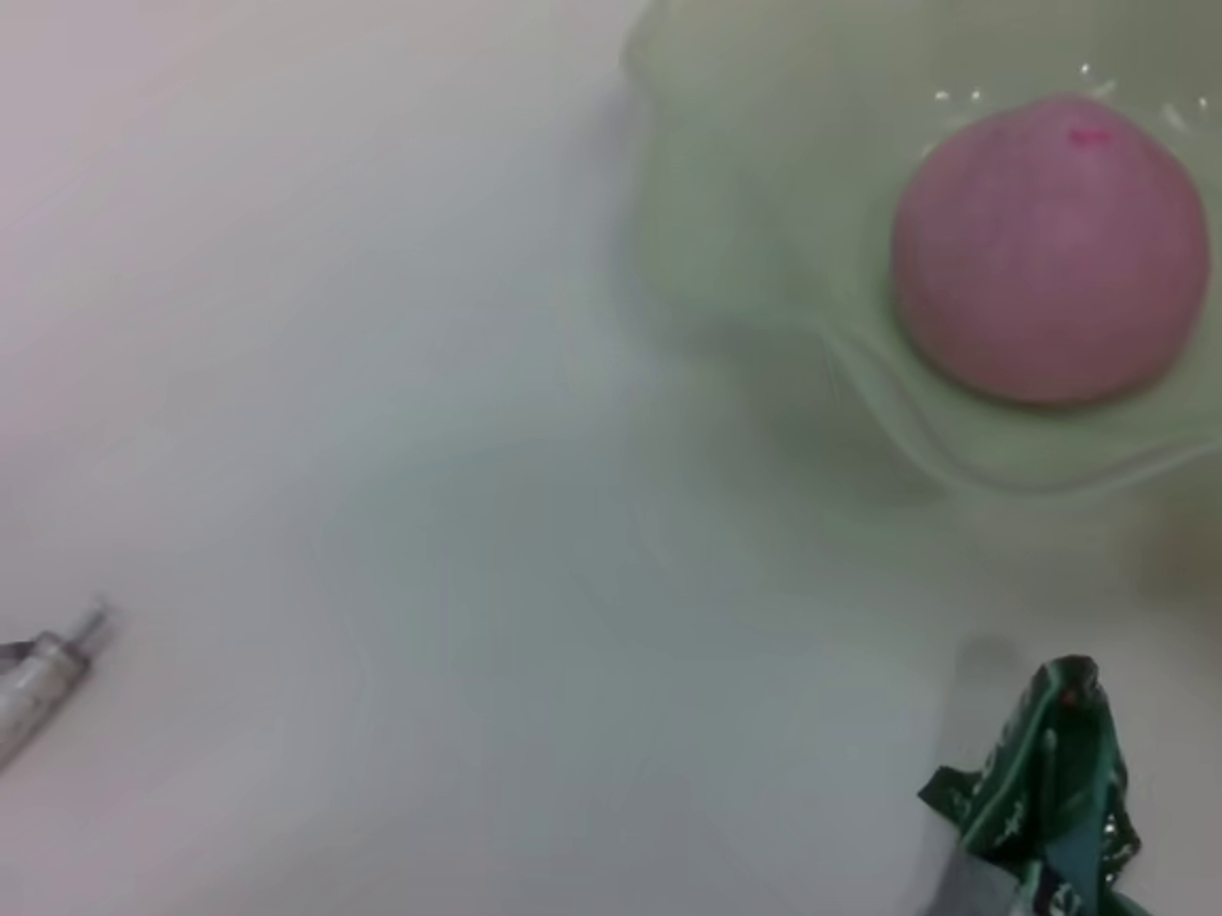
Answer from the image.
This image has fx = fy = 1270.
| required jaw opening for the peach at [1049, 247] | 6 cm |
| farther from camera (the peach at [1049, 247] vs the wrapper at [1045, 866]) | the peach |
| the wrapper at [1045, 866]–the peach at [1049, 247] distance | 12 cm |
